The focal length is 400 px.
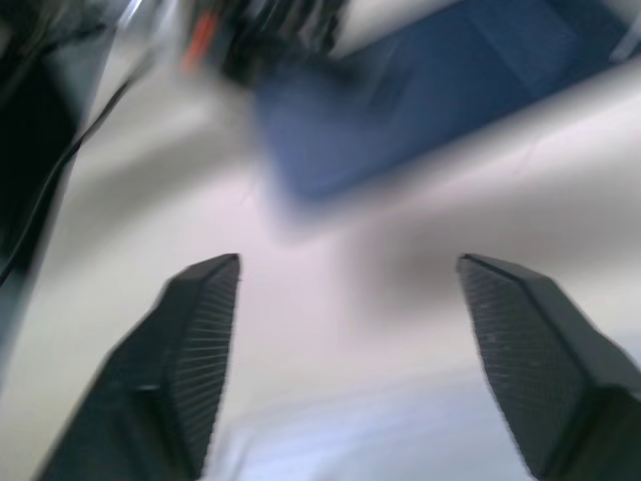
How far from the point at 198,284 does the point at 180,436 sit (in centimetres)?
2.7

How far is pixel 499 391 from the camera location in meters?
0.081

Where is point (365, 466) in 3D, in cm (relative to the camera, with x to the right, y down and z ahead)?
(2.0, 9.1, 15.7)

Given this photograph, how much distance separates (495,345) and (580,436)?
0.96 inches

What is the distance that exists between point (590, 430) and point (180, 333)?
0.217 ft

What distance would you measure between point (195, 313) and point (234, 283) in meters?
0.028

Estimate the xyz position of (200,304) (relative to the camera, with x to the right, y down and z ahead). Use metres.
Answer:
(-0.021, 0.012, 0.072)

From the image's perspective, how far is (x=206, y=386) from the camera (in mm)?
73

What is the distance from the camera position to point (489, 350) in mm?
87

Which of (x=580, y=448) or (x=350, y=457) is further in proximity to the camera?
(x=350, y=457)

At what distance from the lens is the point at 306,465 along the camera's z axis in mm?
161

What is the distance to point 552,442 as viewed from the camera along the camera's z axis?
6.5 centimetres

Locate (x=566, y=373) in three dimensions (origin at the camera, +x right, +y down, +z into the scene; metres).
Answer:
(0.040, 0.021, 0.062)

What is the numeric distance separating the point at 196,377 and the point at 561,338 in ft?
0.202

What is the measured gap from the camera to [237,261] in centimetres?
10.2

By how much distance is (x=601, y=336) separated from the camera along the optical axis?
2.52 inches

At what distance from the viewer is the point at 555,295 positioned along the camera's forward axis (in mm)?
72

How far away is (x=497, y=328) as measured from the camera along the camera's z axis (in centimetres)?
8.3
